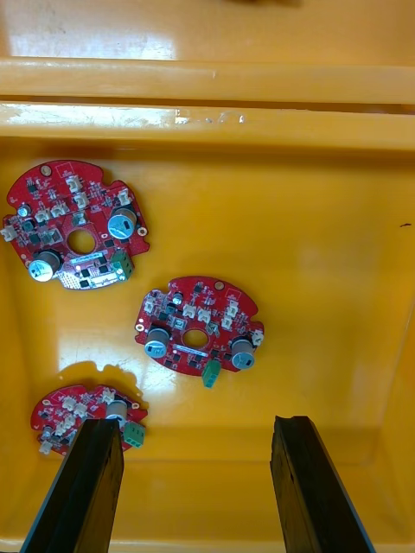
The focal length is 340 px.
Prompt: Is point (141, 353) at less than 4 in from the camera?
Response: No.

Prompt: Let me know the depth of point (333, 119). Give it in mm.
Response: About 153 mm.

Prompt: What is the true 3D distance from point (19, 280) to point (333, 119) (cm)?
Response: About 22.8 cm.

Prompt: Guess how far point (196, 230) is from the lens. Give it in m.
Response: About 0.235 m.

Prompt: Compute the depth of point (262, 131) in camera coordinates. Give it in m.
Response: About 0.155 m.

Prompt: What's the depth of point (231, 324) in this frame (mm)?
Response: About 244 mm.

